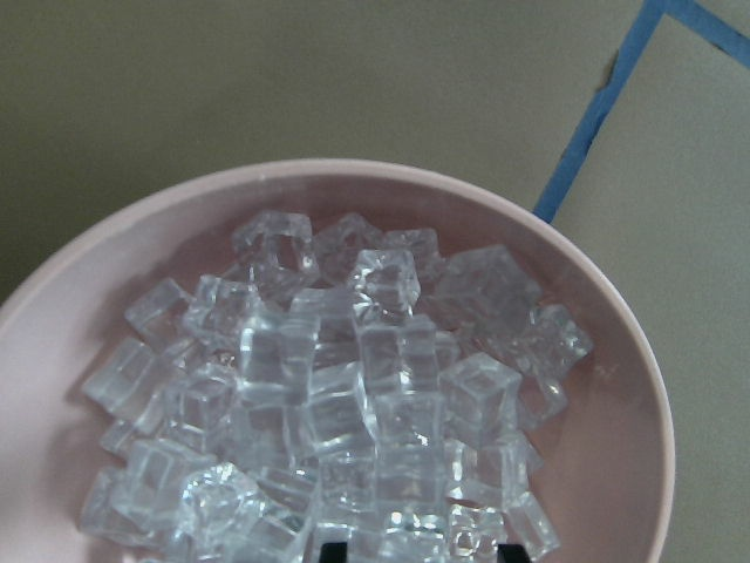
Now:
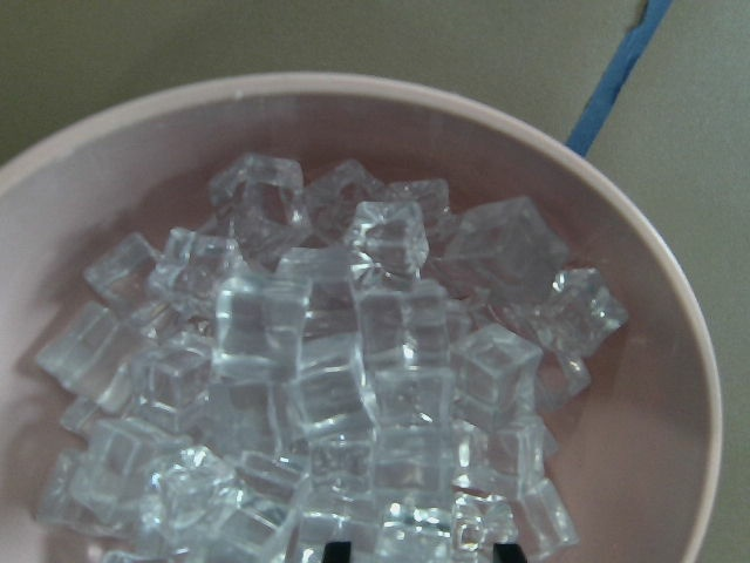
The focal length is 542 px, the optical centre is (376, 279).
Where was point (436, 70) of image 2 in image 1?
[427, 129]
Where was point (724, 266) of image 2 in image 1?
[695, 296]
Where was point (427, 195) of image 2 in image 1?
[418, 241]
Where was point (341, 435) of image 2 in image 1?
[347, 452]
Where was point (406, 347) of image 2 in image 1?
[402, 374]
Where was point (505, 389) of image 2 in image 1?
[489, 411]
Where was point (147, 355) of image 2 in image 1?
[177, 384]
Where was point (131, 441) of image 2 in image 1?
[166, 459]
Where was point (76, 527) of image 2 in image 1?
[114, 536]
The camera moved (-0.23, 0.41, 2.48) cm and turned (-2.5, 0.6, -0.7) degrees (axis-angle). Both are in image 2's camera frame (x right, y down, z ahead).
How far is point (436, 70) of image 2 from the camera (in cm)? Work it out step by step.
Match in image 1: (427, 129)
Lens distortion: small
Corrected for the turn = (427, 129) rotated by (2.5, -0.6, 0.7) degrees = (424, 104)
Disparity in y = 104 − 70 = 34 px
Pixels from centre = 104 − 279 = -175 px
Depth = (focal length × move down − pixels from centre × move ahead) / disparity = (542 × 0.41 − (-175) × 2.48) / 34 = (222.22 − (-434)) / 34 = 656.22 / 34 = 19.3 cm
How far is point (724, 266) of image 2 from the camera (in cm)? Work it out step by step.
Match in image 1: (695, 296)
Lens distortion: small
Corrected for the turn = (695, 296) rotated by (2.5, -0.6, 0.7) degrees = (687, 276)
Disparity in x = 687 − 724 = -37 px
Pixels from centre = 687 − 376 = 311 px
Depth = (focal length × move right − pixels from centre × move ahead) / disparity = (542 × (-0.23) − 311 × 2.48) / (-37) = (-124.66 − 771.28) / (-37) = -895.94 / (-37) = 24.2 cm
